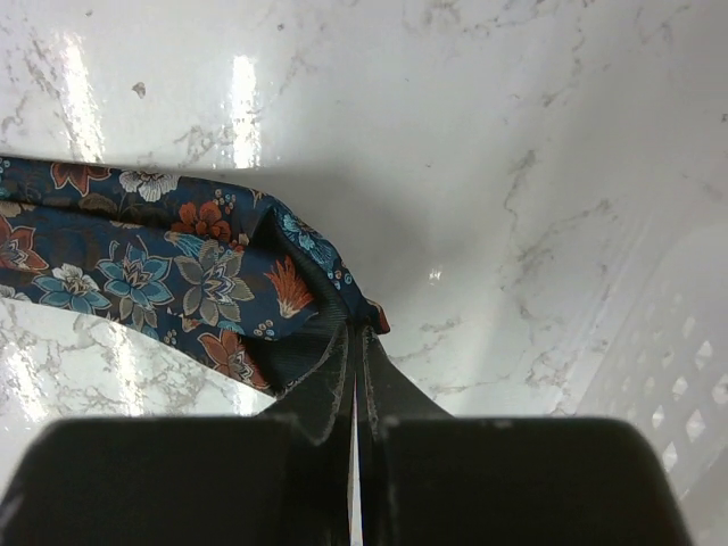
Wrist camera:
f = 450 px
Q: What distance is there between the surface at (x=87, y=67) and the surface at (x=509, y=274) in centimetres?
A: 17 cm
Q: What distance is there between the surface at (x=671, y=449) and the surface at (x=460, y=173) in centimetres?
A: 16 cm
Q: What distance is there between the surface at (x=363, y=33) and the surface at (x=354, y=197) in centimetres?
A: 5 cm
